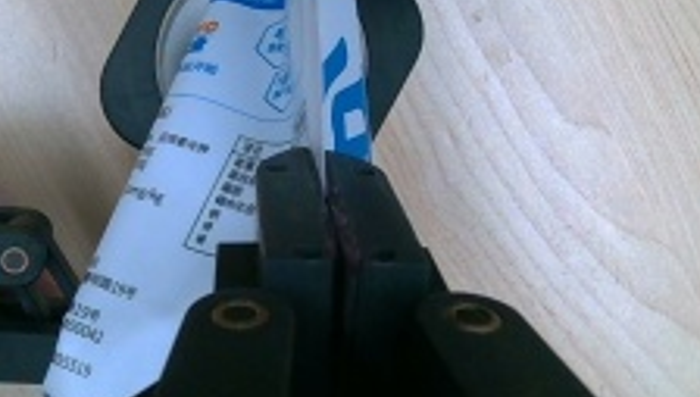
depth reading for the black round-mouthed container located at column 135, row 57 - 17.3 cm.
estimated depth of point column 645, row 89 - 28.3 cm.
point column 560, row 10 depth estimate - 27.6 cm.
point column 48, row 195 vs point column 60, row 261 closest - Point column 60, row 261.
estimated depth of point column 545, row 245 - 28.2 cm.
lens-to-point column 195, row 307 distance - 7.1 cm.
